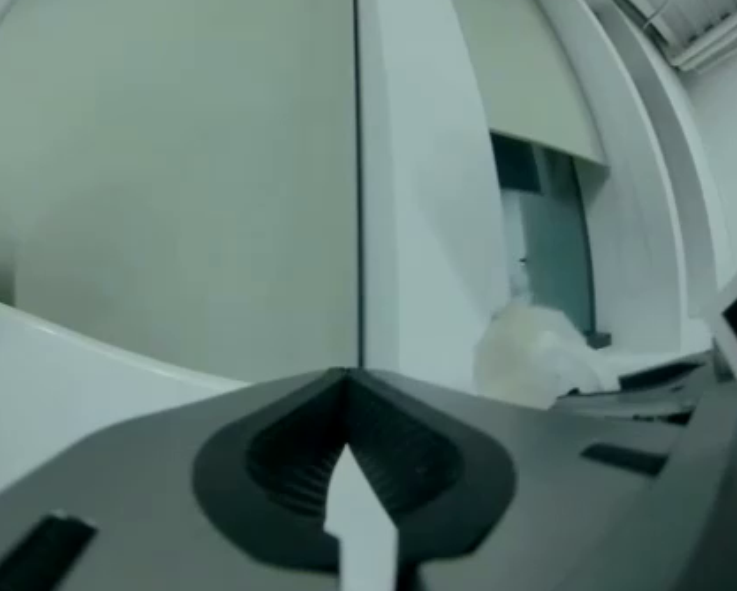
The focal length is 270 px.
The surface at [474, 262] lies at roughly 41.7 cm from the camera.
Of the two, the surface at [368, 225] and the surface at [529, 184], the farther is the surface at [529, 184].
Between the surface at [292, 314] and the surface at [527, 214], the object deeper in the scene is the surface at [527, 214].
Along the camera's viewing axis, the surface at [304, 27] is 48.6 cm out.
Relative to the camera, the surface at [214, 312] sits at a depth of 45.5 cm.
